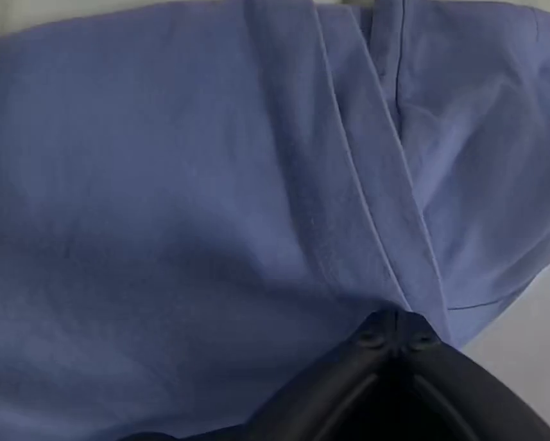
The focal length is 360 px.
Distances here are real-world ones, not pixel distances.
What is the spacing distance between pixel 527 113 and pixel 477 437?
142 millimetres

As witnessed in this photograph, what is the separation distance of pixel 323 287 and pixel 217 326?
3.6cm

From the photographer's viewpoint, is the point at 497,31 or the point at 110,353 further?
the point at 497,31

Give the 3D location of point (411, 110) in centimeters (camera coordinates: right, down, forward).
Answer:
(4.9, -4.0, 12.4)

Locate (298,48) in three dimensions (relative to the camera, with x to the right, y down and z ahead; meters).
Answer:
(0.005, -0.056, 0.111)

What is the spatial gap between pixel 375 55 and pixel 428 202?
0.203 feet

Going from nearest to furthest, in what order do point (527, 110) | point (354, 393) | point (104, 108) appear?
1. point (354, 393)
2. point (104, 108)
3. point (527, 110)

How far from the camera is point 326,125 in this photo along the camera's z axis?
111 mm

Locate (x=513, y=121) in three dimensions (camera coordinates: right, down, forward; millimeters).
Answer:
(103, -42, 131)

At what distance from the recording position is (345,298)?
0.113m

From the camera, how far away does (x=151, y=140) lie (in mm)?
108

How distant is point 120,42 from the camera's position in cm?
10.6

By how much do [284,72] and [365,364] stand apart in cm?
8.9

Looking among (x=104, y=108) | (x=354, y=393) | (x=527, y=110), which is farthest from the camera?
(x=527, y=110)

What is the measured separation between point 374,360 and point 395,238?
0.139ft

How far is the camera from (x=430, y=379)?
2.79 inches

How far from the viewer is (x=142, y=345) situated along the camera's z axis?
0.109 meters

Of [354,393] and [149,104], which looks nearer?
[354,393]

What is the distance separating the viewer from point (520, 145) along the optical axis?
13.2cm

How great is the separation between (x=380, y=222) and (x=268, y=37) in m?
0.071

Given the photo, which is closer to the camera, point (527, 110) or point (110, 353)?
point (110, 353)

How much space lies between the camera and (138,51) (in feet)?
0.352

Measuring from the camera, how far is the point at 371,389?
0.261ft
